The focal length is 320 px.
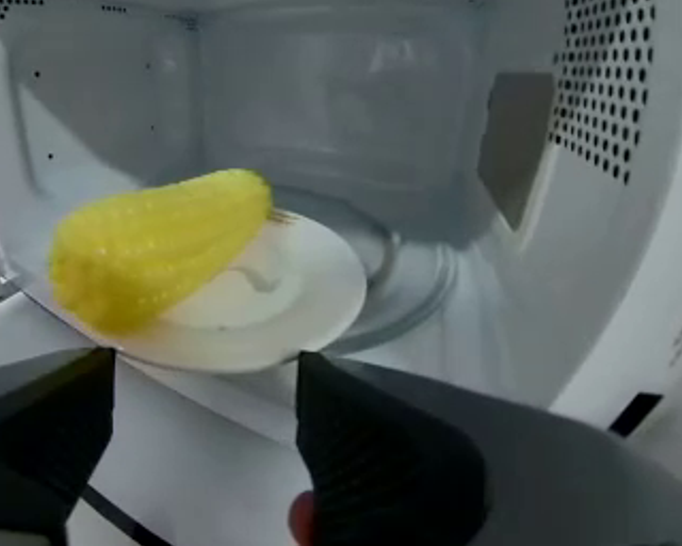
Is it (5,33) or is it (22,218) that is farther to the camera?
(22,218)

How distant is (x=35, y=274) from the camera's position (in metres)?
0.141

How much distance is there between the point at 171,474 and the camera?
124mm

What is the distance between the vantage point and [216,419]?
0.484 ft

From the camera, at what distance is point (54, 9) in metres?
0.106

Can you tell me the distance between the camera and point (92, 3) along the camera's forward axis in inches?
5.32

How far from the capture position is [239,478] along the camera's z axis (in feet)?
0.432

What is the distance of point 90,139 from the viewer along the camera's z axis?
178 mm

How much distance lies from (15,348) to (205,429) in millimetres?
131

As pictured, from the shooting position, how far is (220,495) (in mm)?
124

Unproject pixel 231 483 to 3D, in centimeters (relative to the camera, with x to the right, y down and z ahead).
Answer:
(-4.0, 9.4, 12.9)

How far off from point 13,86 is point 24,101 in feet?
0.041

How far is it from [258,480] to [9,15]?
0.287 meters

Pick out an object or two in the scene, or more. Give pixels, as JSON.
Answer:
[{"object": "yellow corn", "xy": [158, 244]}, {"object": "white plate", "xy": [286, 295]}, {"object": "open microwave", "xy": [593, 84]}]

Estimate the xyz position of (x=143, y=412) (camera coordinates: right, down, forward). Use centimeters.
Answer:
(-9.1, 7.5, 13.9)

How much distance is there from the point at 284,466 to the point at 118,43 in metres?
0.320
